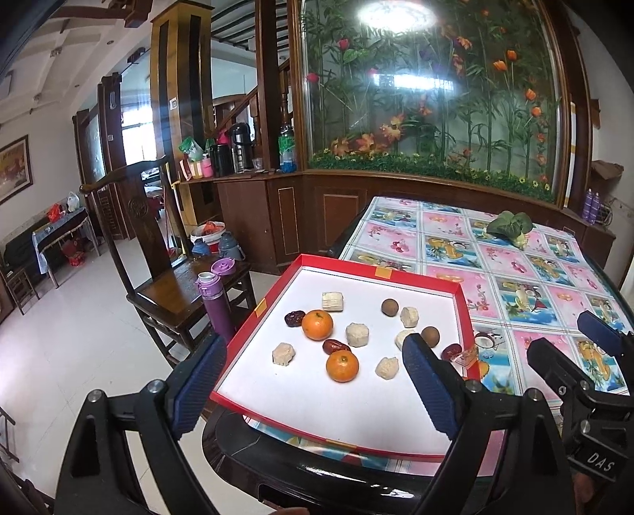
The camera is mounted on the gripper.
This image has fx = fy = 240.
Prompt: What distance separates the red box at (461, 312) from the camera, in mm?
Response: Approximately 288 mm.

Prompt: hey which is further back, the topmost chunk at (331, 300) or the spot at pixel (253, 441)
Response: The topmost chunk at (331, 300) is more distant.

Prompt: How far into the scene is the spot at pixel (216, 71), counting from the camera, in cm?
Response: About 317.2 cm from the camera.

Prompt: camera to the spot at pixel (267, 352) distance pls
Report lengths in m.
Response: 0.258 m or so.

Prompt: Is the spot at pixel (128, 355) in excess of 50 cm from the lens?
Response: yes

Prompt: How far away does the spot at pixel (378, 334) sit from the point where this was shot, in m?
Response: Roughly 0.280 m.

